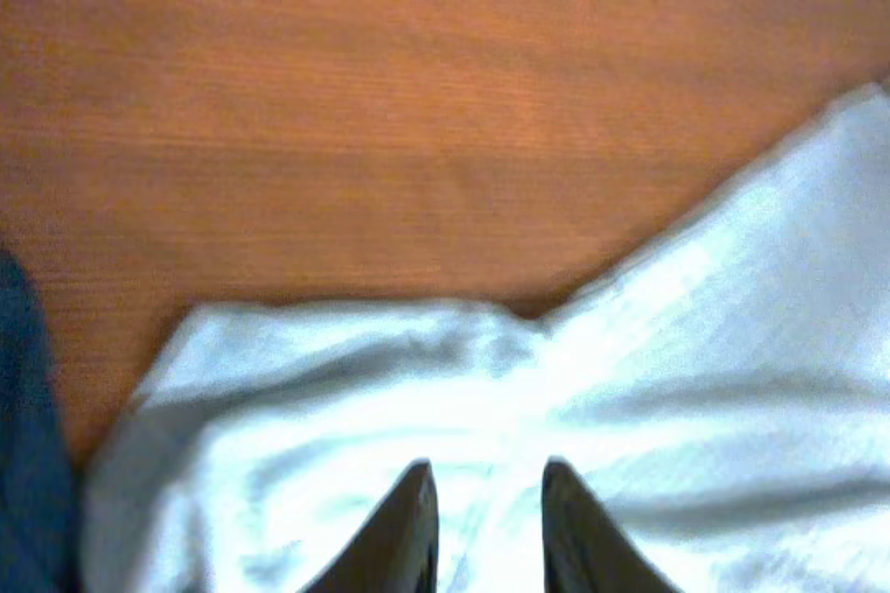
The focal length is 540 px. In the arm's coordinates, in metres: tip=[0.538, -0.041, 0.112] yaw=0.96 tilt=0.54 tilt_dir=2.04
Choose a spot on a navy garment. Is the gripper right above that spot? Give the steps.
Navy garment: at (22, 504)
Going straight down, the gripper lands at: (409, 388)
Gap right in the image ≈ -0.116 m
Gap up in the image ≈ -0.028 m
Image right, in the arm's axes = (cos(yaw), sin(yaw)) = (cos(0.96), sin(0.96)) = (0.574, 0.819)
Image up, in the arm's axes = (-sin(yaw), cos(yaw)) = (-0.819, 0.574)
Move = gap right × image right + gap up × image up = -0.116 × (0.574, 0.819) + (-0.028) × (-0.819, 0.574) = (-0.044, -0.111) m
Goal = tip + move = (0.538, -0.041) + (-0.044, -0.111) = (0.494, -0.152) m
Distance to move = √((-0.044)² + (-0.111)²) = 0.119 m
Lined up (within 0.02 m)? 0.119 ≥ 0.02, so no
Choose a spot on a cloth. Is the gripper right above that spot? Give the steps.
Cloth: at (765, 386)
Going straight down, the gripper lands at: (409, 388)
Gap right in the image ≈ 0.174 m
Gap up in the image ≈ -0.005 m
Image right, in the arm's axes = (cos(yaw), sin(yaw)) = (cos(0.96), sin(0.96)) = (0.574, 0.819)
Image up, in the arm's axes = (-sin(yaw), cos(yaw)) = (-0.819, 0.574)
Move = gap right × image right + gap up × image up = 0.174 × (0.574, 0.819) + (-0.005) × (-0.819, 0.574) = (0.104, 0.140) m
Goal = tip + move = (0.538, -0.041) + (0.104, 0.140) = (0.642, 0.099) m
Distance to move = √(0.104² + 0.140²) = 0.174 m
Lined up (within 0.02 m)? 0.174 ≥ 0.02, so no
